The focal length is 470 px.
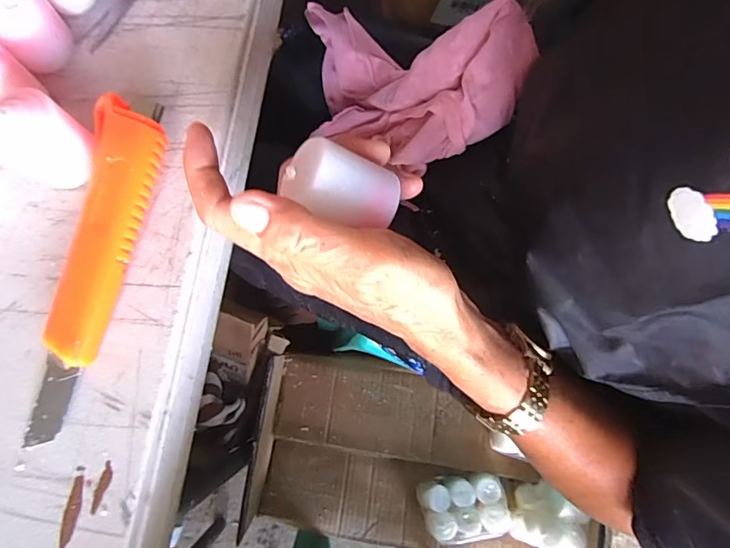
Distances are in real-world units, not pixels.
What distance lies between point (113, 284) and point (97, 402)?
0.06 m

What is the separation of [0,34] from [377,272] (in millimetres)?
224

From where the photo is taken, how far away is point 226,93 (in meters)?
0.25

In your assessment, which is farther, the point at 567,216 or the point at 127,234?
the point at 127,234

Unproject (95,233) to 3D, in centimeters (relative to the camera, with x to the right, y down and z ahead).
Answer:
(-12.8, -1.9, 21.3)

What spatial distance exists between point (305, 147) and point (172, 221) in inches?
3.41

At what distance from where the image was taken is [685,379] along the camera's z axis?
20.0 centimetres

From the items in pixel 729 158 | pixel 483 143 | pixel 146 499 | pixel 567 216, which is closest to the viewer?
pixel 729 158

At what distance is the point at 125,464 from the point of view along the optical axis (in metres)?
0.21

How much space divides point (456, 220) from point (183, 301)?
22.2 cm

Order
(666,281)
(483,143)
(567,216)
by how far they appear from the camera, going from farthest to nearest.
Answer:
(483,143), (567,216), (666,281)

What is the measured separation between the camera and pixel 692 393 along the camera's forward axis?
199 mm

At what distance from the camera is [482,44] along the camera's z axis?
13.49 inches

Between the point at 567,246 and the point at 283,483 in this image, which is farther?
the point at 283,483

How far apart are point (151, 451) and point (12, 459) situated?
6.5 centimetres

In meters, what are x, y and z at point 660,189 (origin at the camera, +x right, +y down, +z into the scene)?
(0.090, -0.026, 0.151)

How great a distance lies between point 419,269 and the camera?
18.5 cm

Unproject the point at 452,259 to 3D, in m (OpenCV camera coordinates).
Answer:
(0.065, -0.011, 0.363)

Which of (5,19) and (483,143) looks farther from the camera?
(483,143)

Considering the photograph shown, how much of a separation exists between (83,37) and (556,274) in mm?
287

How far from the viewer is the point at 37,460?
0.697ft

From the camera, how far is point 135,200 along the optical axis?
0.724ft

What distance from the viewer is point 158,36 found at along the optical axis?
0.26 meters
